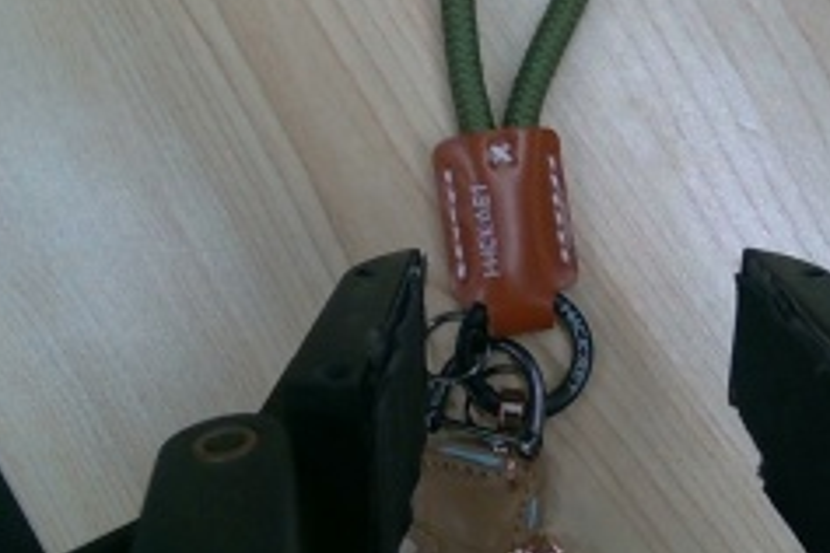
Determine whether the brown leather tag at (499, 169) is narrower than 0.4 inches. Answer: nope
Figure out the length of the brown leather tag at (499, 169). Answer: 3.9 centimetres
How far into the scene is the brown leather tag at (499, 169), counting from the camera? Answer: 14.7 centimetres
